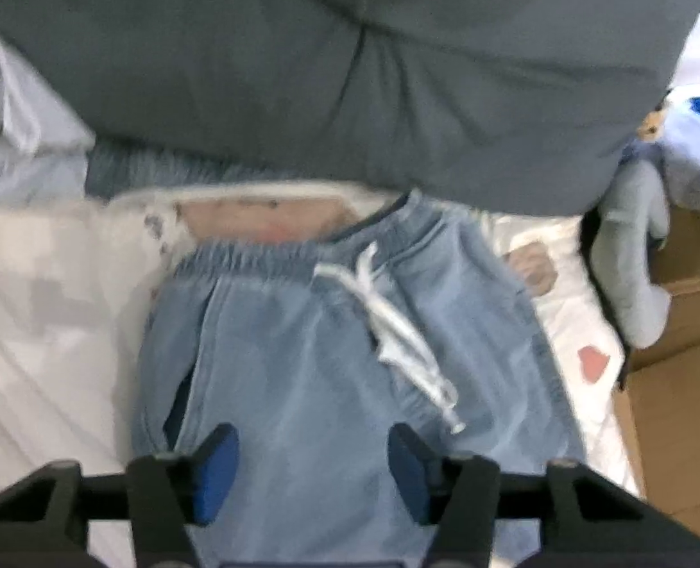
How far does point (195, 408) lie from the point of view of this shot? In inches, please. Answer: 12 inches
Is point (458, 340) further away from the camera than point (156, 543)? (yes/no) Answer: Yes
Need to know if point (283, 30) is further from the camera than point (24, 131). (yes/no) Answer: Yes
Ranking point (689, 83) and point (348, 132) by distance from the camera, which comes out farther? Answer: Point (689, 83)
